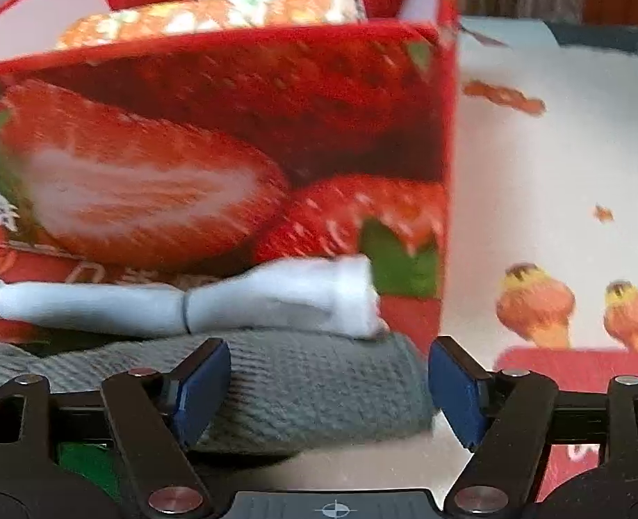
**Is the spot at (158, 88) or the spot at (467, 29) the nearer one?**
The spot at (158, 88).

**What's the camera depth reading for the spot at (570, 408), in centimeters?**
8.6 centimetres.

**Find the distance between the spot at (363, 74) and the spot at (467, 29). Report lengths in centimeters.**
34.4 centimetres.

